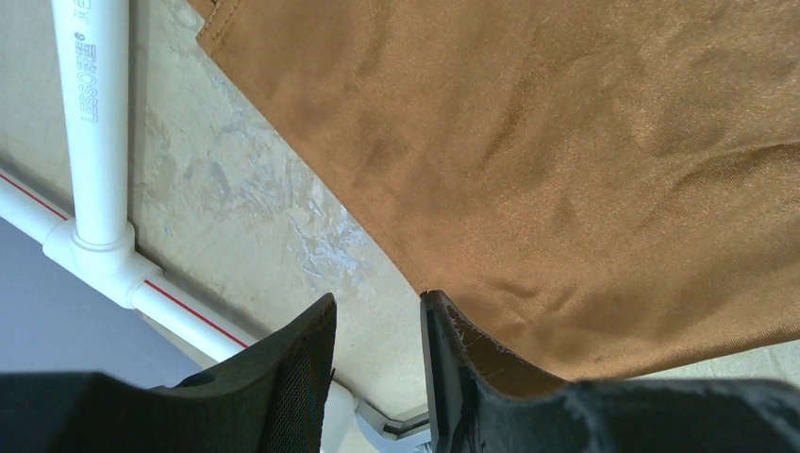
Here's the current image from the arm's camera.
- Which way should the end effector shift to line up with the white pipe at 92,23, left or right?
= left
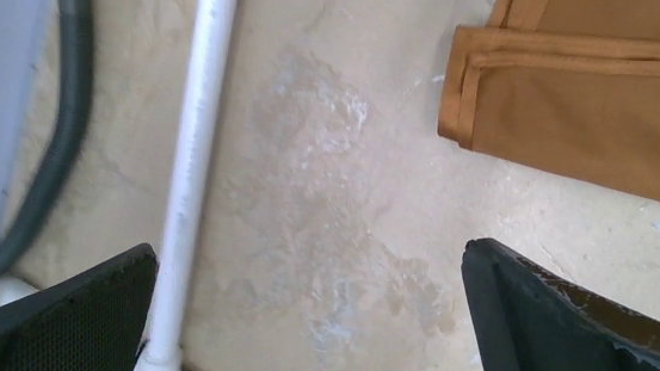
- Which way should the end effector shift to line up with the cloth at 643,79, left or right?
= right
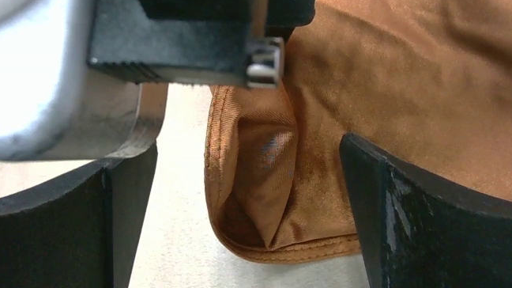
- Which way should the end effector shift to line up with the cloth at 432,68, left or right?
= right
